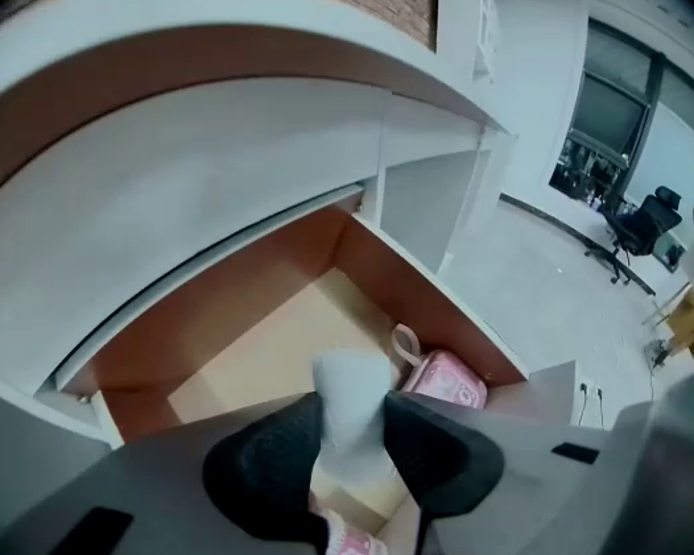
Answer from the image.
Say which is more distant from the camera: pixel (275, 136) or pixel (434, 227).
pixel (434, 227)
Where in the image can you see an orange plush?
I don't see an orange plush.
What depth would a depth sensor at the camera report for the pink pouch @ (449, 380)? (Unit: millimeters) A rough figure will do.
187 millimetres
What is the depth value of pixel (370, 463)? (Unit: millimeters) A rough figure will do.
80 millimetres
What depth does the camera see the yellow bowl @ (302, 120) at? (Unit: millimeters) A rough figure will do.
This image doesn't seem to have a yellow bowl in it.
